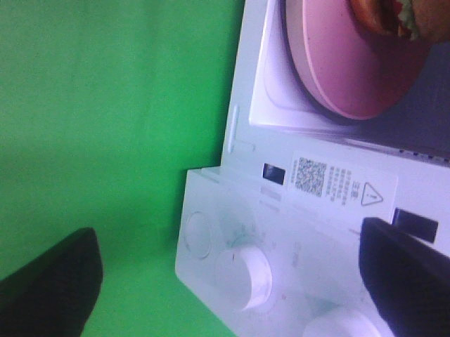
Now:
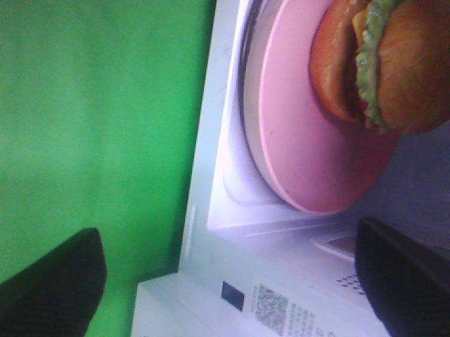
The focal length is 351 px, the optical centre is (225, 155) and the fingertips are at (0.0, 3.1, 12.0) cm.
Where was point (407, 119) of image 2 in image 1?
[439, 22]
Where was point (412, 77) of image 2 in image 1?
out of view
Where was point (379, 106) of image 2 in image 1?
[413, 8]
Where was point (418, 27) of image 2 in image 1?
out of view
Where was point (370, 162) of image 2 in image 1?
[397, 82]
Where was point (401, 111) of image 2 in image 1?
[434, 13]
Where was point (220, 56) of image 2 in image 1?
out of view
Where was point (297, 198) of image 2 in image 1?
[333, 101]
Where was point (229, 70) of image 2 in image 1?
out of view
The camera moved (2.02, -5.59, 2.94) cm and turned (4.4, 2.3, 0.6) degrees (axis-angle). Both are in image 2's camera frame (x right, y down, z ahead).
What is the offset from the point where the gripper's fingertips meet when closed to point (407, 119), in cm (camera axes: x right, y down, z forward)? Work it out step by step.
In image 1: (439, 22)
Lens distortion: small
With the camera's turn undone = (439, 22) rotated by (-4.4, -2.3, -0.6) degrees = (414, 53)
Parallax in y = 53 - 119 = -66 px
Pixels from centre = 53 - 155 = -102 px
Depth = (focal length * move down - pixels from centre * move ahead) / parallax = (351 * (-5.59) - (-102) * 2.94) / (-66) = (-1962.09 - (-299.88)) / (-66) = -1662.21 / (-66) = 25.2 cm
Right of the camera ~ 12.9 cm
Down from the camera ~ -2.6 cm
Offset = (right, down, depth) - fingertips = (12.9, -2.6, 25.2) - (0.0, 3.1, 12.0) = (12.9, -5.7, 13.2) cm
Between the fingers? no
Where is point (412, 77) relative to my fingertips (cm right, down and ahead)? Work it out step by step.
In image 1: out of view, so can't triangulate
Estimated depth ~ 23.2 cm
Right of the camera ~ 12.2 cm
Down from the camera ~ -5.1 cm
Offset = (right, down, depth) - fingertips = (12.2, -5.1, 23.2) - (0.0, 3.1, 12.0) = (12.2, -8.2, 11.2) cm
Between the fingers? no
